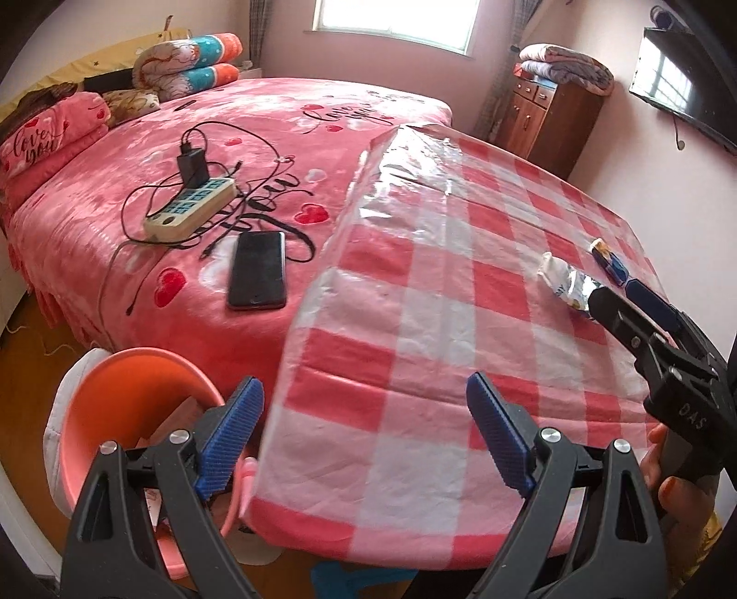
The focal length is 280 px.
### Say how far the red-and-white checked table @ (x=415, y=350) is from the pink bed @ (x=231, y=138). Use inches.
It's about 29.3 inches.

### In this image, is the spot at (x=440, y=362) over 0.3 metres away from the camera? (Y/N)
N

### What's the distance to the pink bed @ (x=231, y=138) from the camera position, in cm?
The pink bed @ (x=231, y=138) sits about 60.7 centimetres away.

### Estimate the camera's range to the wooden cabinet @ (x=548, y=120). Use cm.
Somewhere near 106.7 centimetres.

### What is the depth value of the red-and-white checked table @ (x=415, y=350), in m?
The camera is 0.183 metres from the red-and-white checked table @ (x=415, y=350).

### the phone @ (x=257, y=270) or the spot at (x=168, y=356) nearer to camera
Going with the spot at (x=168, y=356).

